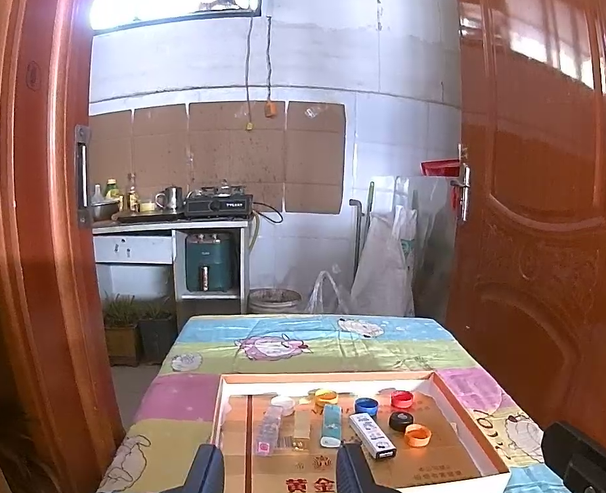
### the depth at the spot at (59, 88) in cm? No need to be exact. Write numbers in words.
twenty-nine centimetres

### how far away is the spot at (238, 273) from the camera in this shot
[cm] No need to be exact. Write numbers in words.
two hundred centimetres

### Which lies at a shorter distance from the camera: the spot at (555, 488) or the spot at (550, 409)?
the spot at (555, 488)

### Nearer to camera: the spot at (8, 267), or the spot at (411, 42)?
the spot at (8, 267)

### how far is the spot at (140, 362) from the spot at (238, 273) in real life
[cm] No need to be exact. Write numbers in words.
seventy centimetres

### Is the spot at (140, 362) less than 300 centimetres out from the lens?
yes

